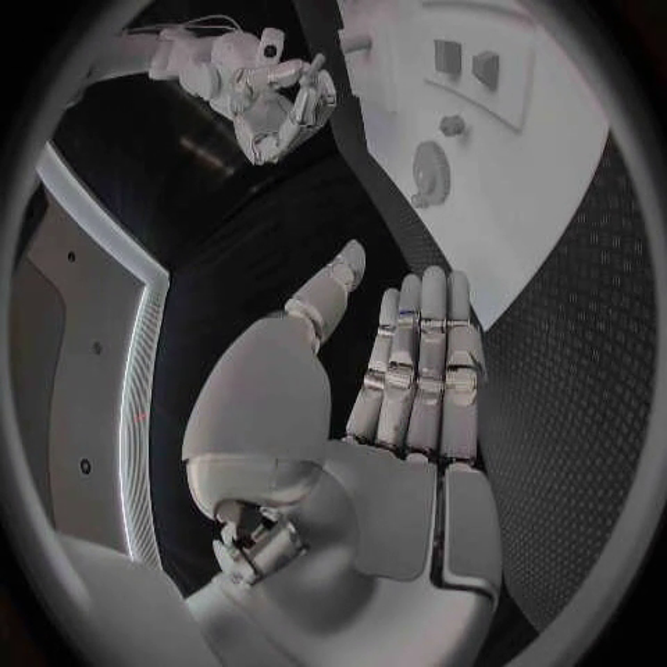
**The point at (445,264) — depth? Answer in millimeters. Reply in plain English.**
It's roughly 234 millimeters from the lens.

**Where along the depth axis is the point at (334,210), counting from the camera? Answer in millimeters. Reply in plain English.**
Close to 831 millimeters.

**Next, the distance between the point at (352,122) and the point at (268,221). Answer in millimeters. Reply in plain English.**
My estimate is 710 millimeters.

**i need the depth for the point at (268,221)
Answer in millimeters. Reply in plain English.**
906 millimeters, roughly.

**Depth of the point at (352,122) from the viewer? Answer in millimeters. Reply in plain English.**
It's 322 millimeters away.

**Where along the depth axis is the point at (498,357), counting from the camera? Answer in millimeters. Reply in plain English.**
Its depth is about 174 millimeters.

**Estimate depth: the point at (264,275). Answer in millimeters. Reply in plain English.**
Estimated at 837 millimeters.

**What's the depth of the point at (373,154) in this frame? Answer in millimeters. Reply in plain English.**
The depth is 309 millimeters.

